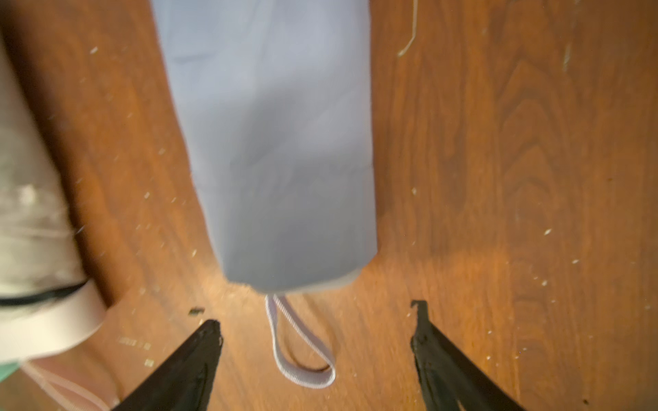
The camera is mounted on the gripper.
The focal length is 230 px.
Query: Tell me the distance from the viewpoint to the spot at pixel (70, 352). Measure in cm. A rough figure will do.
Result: around 14cm
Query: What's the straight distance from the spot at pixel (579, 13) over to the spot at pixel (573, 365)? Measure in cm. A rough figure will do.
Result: around 18cm
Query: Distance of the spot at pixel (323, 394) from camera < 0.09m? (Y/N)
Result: N
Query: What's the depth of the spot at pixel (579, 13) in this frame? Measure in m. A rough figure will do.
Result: around 0.10m
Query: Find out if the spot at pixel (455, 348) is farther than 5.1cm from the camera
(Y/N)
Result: Y
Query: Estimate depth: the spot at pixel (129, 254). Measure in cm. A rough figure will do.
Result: around 12cm
